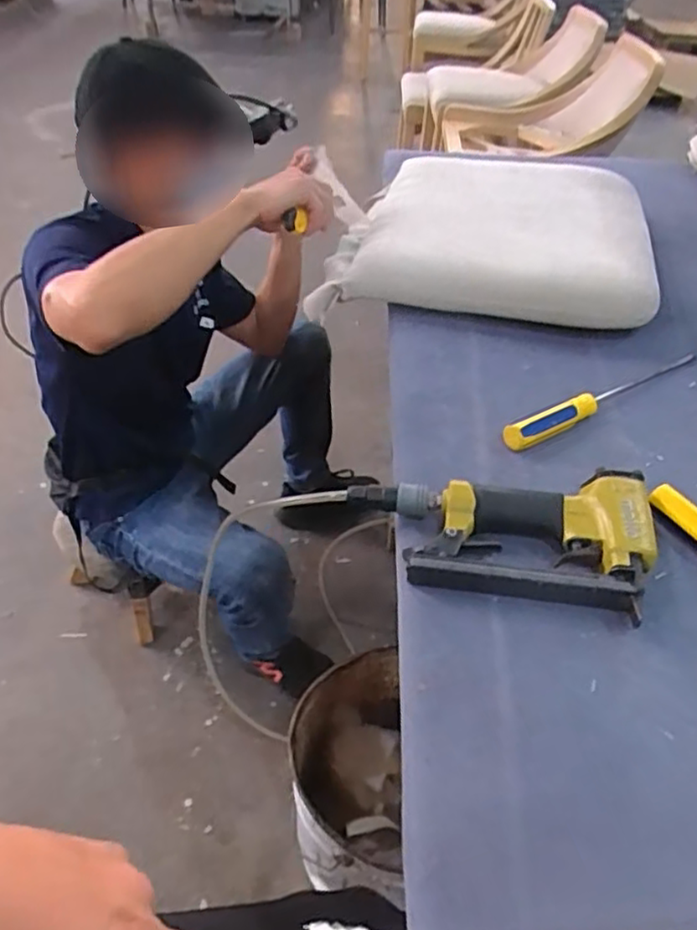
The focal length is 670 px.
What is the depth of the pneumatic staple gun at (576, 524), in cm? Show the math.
Opposite edges: (346, 495), (658, 554)
Real size ≈ 26.4 cm
Size in the image = √((658 − 346)² + (554 − 495)²) = 318 px
Distance from the camera = focal length × real size ÷ size in the image = 670 × 26.4 ÷ 318 = 55.6 cm
